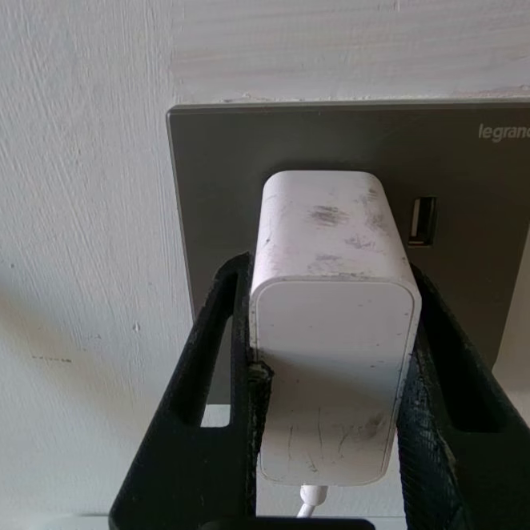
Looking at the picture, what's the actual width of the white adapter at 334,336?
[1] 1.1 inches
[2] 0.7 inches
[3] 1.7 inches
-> [1]
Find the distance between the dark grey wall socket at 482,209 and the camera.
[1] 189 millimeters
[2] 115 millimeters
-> [2]
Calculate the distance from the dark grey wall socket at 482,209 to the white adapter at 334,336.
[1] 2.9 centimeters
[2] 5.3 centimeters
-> [2]
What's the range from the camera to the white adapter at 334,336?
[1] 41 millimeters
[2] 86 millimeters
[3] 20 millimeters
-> [2]
